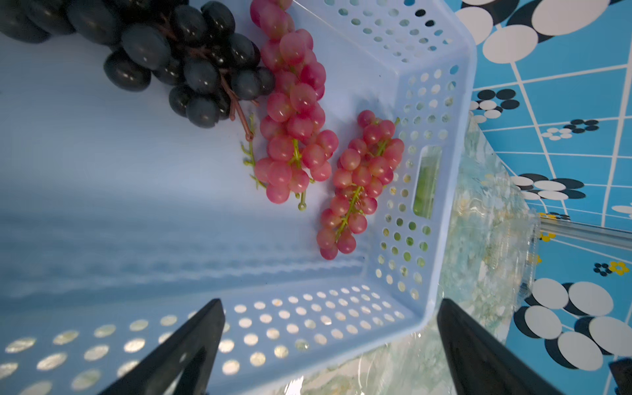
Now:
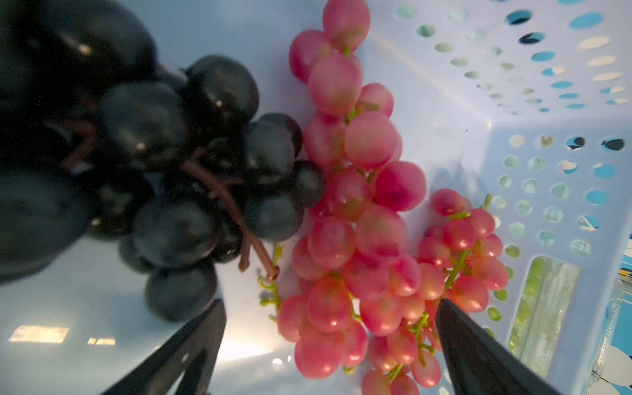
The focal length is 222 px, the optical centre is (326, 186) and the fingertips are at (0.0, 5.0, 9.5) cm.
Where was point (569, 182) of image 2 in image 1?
[437, 97]
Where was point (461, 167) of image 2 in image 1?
[378, 101]
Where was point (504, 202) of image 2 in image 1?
[407, 121]
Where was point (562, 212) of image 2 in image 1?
[434, 116]
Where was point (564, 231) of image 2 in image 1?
[435, 127]
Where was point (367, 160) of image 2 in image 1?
[291, 57]
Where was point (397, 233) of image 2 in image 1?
[312, 95]
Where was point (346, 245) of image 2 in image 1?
[286, 104]
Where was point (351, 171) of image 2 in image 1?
[287, 71]
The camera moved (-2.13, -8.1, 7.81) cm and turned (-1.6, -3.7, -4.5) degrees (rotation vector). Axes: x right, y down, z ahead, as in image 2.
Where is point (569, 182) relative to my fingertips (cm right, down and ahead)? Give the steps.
Match in image 1: (437, 97)
Lens distortion: small
With the camera's turn undone = (437, 97) rotated by (1.6, 3.7, 4.5) degrees = (464, 96)
Shift in x = 464 - 569 = -105 px
Pixels from centre = 464 - 326 = 138 px
Depth = (focal length * move right - pixels from centre * move ahead) / shift = (222 * (-2.13) - 138 * 7.81) / (-105) = (-472.86 - 1077.78) / (-105) = -1550.64 / (-105) = 14.8 cm
Right of the camera = (x - centre x) * depth / focal length = (569 - 326) * 14.8 / 222 = 16.2 cm
Down from the camera = (y - centre y) * depth / focal length = (182 - 186) * 14.8 / 222 = -0.3 cm
Offset = (right, down, depth) - fingertips = (16.2, -0.3, 14.8) - (0.0, 5.0, 9.5) = (16.2, -5.3, 5.3) cm
Between the fingers? no
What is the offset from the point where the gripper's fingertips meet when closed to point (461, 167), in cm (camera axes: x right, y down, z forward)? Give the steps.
Match in image 1: (378, 101)
Lens distortion: small, but non-square pixels can throw off triangulation
Depth by eye ≈ 17.4 cm
Right of the camera ≈ 10.5 cm
Down from the camera ≈ -1.3 cm
Offset = (right, down, depth) - fingertips = (10.5, -1.3, 17.4) - (0.0, 5.0, 9.5) = (10.5, -6.3, 7.9) cm
Between the fingers? no
